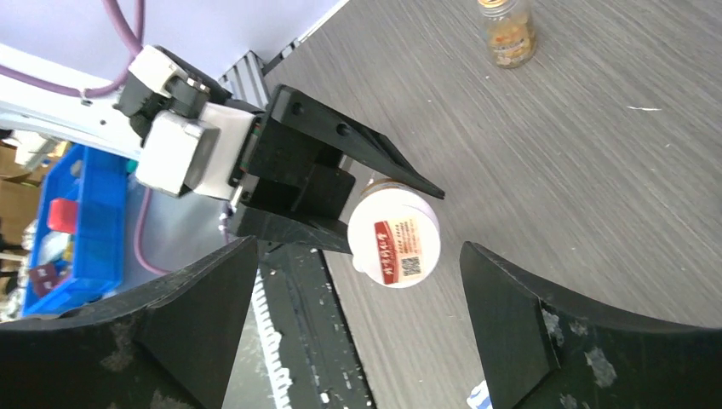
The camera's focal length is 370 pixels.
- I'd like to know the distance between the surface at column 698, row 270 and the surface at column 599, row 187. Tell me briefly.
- approx 3.8 inches
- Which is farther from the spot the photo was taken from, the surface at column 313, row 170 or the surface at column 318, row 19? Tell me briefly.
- The surface at column 318, row 19, I'd say.
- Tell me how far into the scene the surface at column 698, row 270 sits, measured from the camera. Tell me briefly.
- 11.4 inches, roughly.
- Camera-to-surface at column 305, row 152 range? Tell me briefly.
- Estimated at 10.1 inches.
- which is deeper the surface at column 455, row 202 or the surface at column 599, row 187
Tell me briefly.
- The more distant is the surface at column 455, row 202.
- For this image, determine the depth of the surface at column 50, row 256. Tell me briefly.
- 28.7 inches or so.
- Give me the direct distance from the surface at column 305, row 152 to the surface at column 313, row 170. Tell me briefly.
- It's about 0.7 inches.
